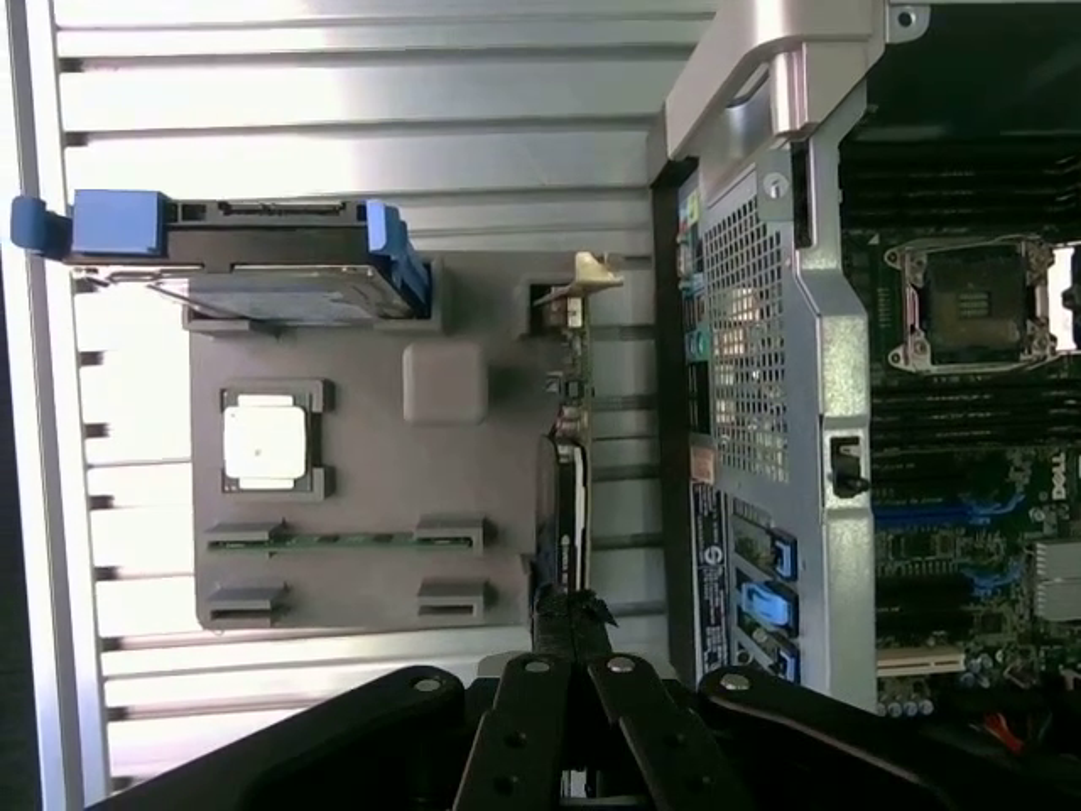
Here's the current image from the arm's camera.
Jaw opening for the CPU socket seen at (973,303)? A rough figure will do.
Approximately 8 cm.
Range to the CPU socket seen at (973,303)? A rough figure will do.
Approximately 37 cm.
